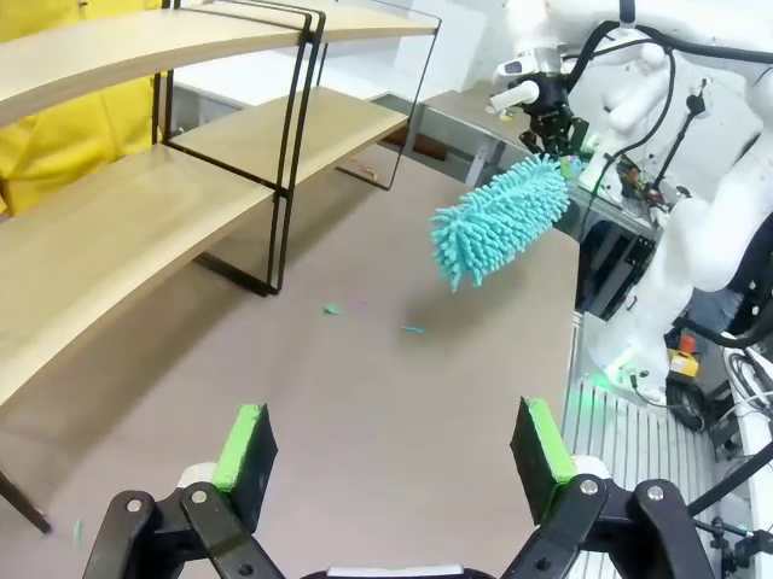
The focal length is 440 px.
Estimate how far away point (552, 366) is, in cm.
61.7
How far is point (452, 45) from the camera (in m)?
1.945
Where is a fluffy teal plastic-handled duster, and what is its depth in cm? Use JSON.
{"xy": [478, 235], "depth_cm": 49.9}
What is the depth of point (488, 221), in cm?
51.5
